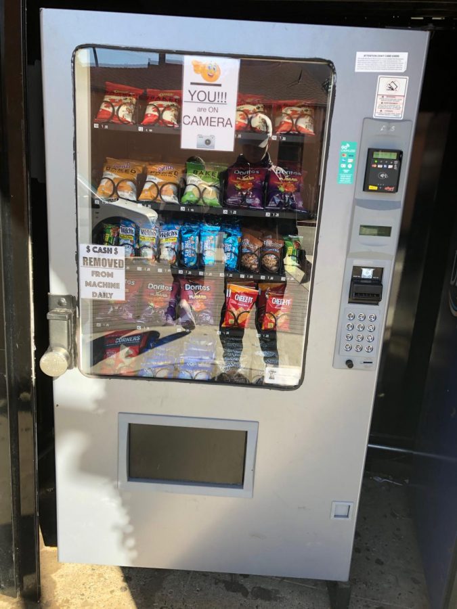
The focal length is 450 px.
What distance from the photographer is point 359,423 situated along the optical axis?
163cm

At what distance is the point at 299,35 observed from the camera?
1335mm

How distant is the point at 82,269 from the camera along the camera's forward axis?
1.54 m

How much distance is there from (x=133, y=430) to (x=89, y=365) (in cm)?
30

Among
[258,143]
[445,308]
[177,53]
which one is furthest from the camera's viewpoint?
[445,308]

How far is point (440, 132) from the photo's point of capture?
83.7 inches

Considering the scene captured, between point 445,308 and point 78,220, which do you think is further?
point 445,308

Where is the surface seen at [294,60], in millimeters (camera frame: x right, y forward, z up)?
(200, 1358, 742)

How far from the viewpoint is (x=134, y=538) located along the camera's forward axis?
5.77ft

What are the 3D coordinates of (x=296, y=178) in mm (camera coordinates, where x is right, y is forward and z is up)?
(257, 1681, 472)

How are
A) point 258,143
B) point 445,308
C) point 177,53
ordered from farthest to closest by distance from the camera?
1. point 445,308
2. point 258,143
3. point 177,53

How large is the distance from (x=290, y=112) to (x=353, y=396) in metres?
1.03

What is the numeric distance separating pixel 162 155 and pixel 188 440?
3.57ft

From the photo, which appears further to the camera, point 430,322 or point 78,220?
point 430,322

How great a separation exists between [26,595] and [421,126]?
8.88 feet

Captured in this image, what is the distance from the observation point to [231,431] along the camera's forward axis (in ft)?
5.45

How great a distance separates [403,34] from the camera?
1.33 meters

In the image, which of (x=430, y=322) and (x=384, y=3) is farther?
(x=430, y=322)

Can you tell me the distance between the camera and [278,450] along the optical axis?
166cm

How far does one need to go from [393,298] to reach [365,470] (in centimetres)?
105

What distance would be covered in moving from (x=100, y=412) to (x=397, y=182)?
130cm

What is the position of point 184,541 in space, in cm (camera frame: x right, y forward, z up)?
(-17, 176, -93)

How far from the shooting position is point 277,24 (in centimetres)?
133
